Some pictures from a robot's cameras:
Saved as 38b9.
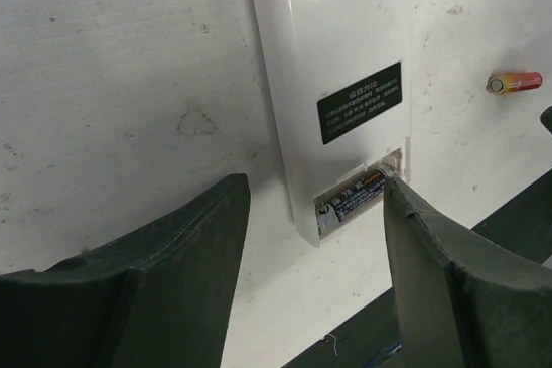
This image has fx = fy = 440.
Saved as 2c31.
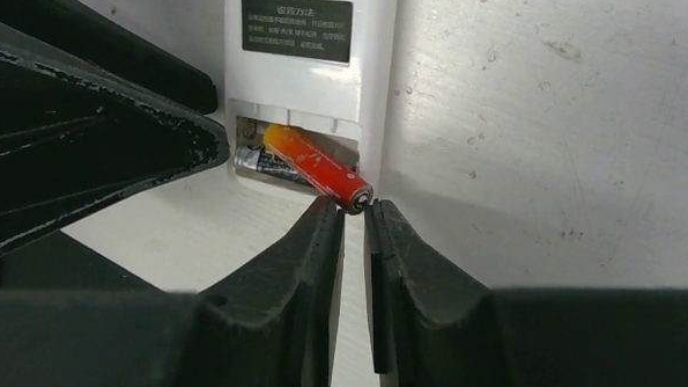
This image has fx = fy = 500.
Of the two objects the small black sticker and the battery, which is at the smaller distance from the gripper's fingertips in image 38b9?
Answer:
small black sticker
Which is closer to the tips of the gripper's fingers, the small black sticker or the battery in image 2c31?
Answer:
battery
